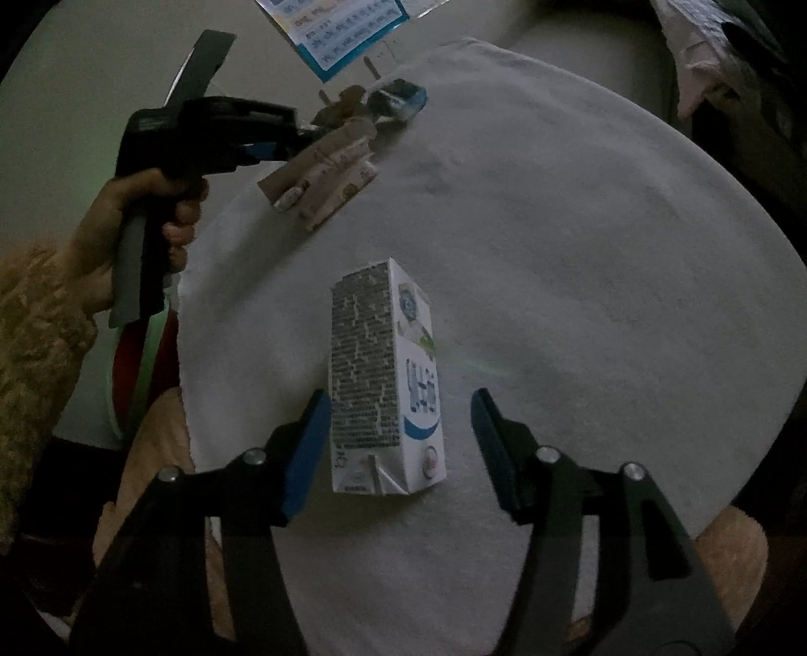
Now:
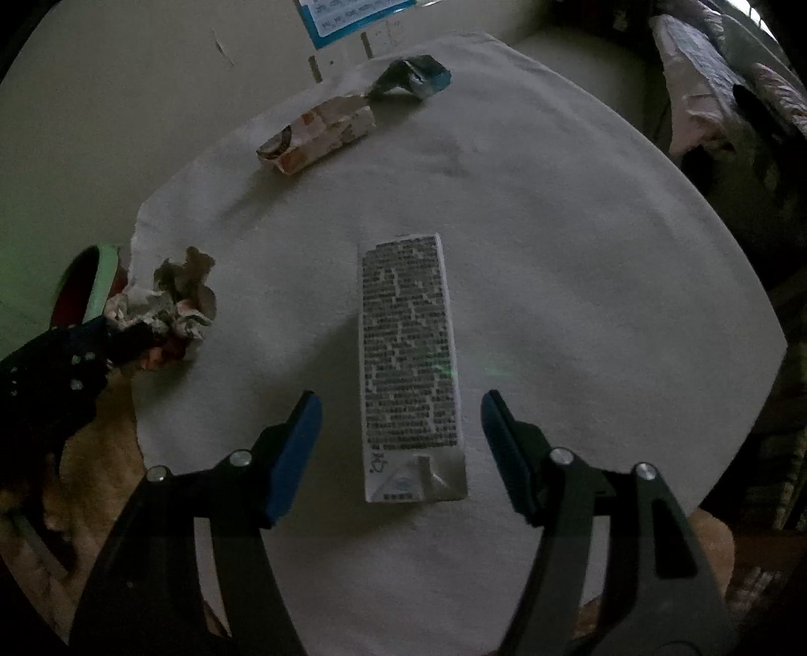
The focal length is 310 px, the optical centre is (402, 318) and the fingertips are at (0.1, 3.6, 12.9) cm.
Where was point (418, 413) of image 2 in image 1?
[369, 418]
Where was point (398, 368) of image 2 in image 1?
[355, 380]
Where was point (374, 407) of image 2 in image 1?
[338, 414]
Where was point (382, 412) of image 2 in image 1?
[343, 417]
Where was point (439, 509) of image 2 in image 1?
[426, 509]
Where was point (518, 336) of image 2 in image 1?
[496, 341]
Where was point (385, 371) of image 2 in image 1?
[346, 383]
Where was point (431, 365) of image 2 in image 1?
[380, 376]
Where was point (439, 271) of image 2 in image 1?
[389, 293]
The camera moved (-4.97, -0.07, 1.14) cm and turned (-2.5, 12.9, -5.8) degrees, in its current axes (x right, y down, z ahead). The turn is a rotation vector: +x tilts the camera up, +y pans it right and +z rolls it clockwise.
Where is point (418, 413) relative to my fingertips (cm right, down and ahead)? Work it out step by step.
In image 1: (369, 418)
Lens distortion: small
Without the rotation = (369, 418) rotated by (2.5, -12.9, 5.8) degrees = (287, 401)
Shift in x = 287 - 418 = -131 px
Pixels from centre = 287 - 402 = -115 px
Depth = (focal length · move right - pixels from centre · move ahead) / shift = (310 · (-4.97) - (-115) · 1.14) / (-131) = (-1540.7 - (-131.1)) / (-131) = -1409.6 / (-131) = 10.8 cm
Right of the camera = (x - centre x) · depth / focal length = (418 - 402) · 10.8 / 310 = 0.6 cm
Down from the camera = (y - centre y) · depth / focal length = (413 - 318) · 10.8 / 310 = 3.3 cm
From the fingertips = (right, down, depth) - fingertips = (0.6, 3.3, 10.8) - (0.1, 3.6, 12.9) = (0.5, -0.3, -2.1) cm
Between the fingers? yes
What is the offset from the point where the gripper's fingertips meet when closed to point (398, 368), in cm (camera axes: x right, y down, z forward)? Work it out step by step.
In image 1: (355, 380)
Lens distortion: small
Without the rotation = (355, 380) rotated by (2.5, -12.9, 5.8) degrees = (275, 361)
Shift in x = 275 - 398 = -123 px
Pixels from centre = 275 - 402 = -127 px
Depth = (focal length · move right - pixels from centre · move ahead) / shift = (310 · (-4.97) - (-127) · 1.14) / (-123) = (-1540.7 - (-144.78)) / (-123) = -1395.92 / (-123) = 11.3 cm
Right of the camera = (x - centre x) · depth / focal length = (398 - 402) · 11.3 / 310 = -0.1 cm
Down from the camera = (y - centre y) · depth / focal length = (368 - 318) · 11.3 / 310 = 1.8 cm
From the fingertips = (right, down, depth) - fingertips = (-0.1, 1.8, 11.3) - (0.1, 3.6, 12.9) = (-0.2, -1.8, -1.6) cm
Between the fingers? no
